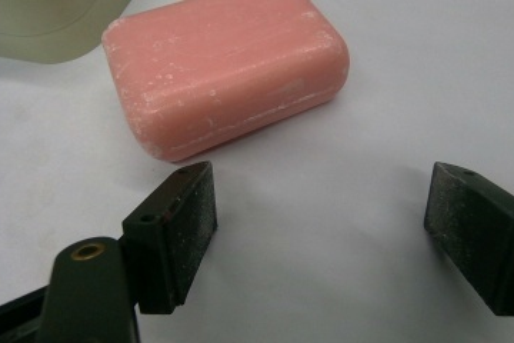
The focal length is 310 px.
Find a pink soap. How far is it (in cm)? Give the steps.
Location: (224, 65)
Endpoints: (120, 99), (332, 28)
Size in pixels = sqrt((332 - 120)^2 + (99 - 28)^2) = 224 px
True size: about 7.3 cm
Depth = focal length * true size / size in pixels = 310 * 7.3 / 224 = 10.1 cm
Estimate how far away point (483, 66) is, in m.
0.142
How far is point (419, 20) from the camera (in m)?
0.155
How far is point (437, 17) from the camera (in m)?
0.156
